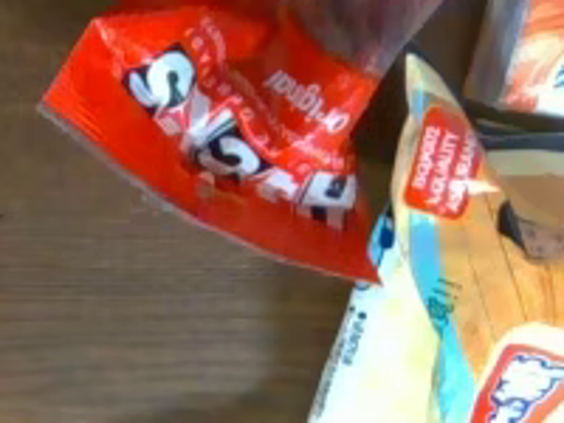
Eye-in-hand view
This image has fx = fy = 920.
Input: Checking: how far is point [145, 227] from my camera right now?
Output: 296 millimeters
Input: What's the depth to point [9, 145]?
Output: 279 millimeters
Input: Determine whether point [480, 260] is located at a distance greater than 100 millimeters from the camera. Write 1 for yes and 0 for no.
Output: 1
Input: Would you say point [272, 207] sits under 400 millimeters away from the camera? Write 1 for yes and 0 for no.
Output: 1
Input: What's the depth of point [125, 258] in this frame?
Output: 296 millimeters
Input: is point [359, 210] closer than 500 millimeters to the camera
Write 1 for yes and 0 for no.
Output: 1
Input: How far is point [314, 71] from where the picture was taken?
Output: 253 millimeters
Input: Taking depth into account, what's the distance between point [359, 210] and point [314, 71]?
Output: 51 millimeters
